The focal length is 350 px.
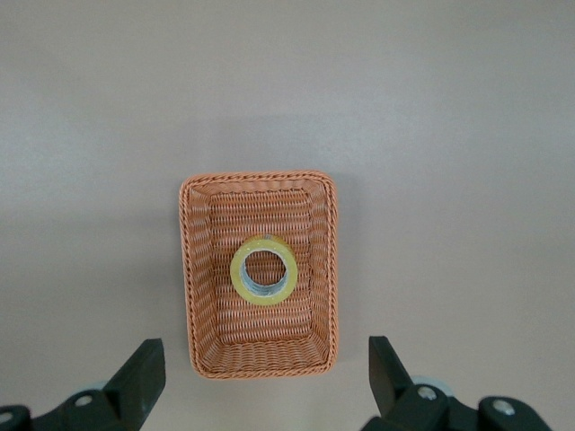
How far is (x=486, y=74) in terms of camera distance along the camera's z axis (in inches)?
22.76

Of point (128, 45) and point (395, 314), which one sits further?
point (395, 314)

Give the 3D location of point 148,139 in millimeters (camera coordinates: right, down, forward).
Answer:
(-235, -129, 577)

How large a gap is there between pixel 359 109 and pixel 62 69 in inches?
19.31

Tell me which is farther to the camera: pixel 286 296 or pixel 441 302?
pixel 441 302

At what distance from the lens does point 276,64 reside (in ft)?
1.861

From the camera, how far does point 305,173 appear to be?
534mm

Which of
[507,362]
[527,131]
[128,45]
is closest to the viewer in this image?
[128,45]

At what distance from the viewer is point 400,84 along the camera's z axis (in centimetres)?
57.7

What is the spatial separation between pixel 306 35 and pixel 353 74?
0.099 metres

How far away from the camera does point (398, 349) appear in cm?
64.0

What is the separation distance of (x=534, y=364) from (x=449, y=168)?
41.1 cm

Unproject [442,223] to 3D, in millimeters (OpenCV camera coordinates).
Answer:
(269, 11, 610)

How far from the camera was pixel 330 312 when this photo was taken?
1.890ft

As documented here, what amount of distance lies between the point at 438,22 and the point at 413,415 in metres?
0.638

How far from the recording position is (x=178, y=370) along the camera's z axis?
2.075ft

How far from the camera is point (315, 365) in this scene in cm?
59.0
